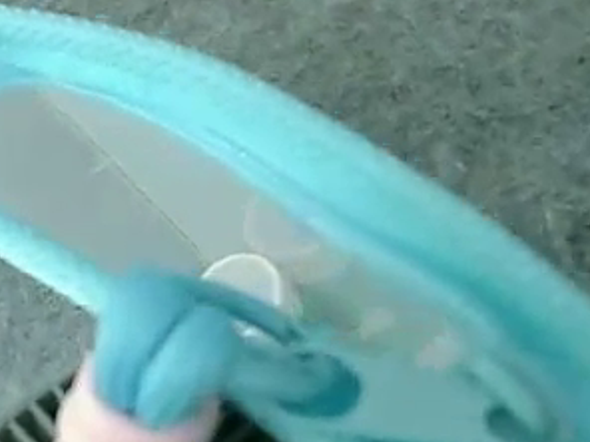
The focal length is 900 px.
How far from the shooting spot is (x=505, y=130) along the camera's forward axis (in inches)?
12.18

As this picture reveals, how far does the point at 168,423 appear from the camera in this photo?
9.4 cm

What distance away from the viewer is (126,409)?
0.093 m

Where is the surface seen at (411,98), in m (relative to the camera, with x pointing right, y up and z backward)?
(0.040, 0.043, -0.321)

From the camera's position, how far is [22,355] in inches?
13.23

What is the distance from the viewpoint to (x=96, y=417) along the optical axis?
0.308 feet

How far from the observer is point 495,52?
31.9cm

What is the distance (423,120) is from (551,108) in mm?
40

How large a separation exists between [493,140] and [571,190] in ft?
0.098

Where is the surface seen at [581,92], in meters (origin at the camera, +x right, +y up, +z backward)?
(0.092, 0.041, -0.307)

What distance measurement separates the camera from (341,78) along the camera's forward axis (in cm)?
33.0

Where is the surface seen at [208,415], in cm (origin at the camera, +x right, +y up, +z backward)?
(-0.9, -2.1, -9.8)

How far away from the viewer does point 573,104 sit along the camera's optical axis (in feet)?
1.005

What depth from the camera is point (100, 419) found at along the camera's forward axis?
0.307ft

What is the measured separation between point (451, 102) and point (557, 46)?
38 millimetres
